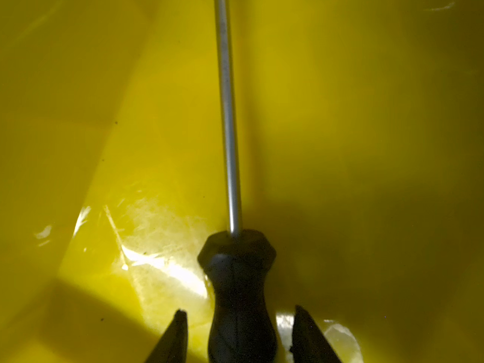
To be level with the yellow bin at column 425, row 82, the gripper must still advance 4.1 cm.
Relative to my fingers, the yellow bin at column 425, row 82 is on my right.
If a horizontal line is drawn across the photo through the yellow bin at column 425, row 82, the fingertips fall below it.
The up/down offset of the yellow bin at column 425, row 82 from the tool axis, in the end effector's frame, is 7.6 cm up.
